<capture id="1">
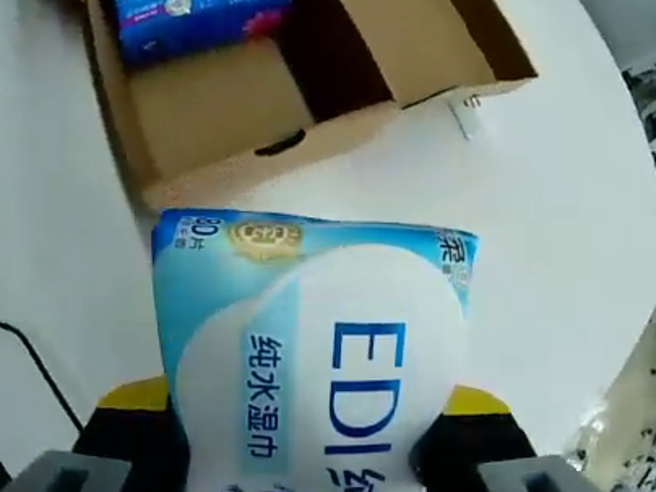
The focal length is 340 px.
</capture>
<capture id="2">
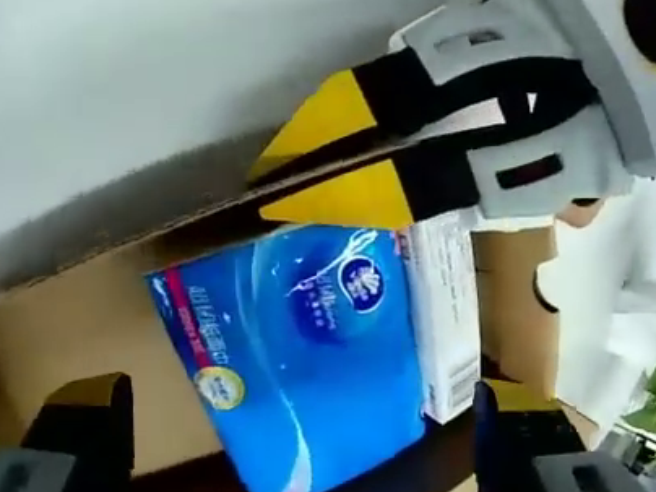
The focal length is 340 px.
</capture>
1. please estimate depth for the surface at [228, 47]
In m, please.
0.149 m
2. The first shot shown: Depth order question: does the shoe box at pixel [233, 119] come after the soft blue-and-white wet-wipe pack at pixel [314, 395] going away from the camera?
yep
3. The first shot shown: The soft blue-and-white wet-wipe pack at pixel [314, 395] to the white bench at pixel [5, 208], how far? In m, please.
0.293 m
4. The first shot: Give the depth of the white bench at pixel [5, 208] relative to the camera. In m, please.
0.187 m
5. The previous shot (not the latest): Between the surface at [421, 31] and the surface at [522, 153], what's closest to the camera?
the surface at [421, 31]
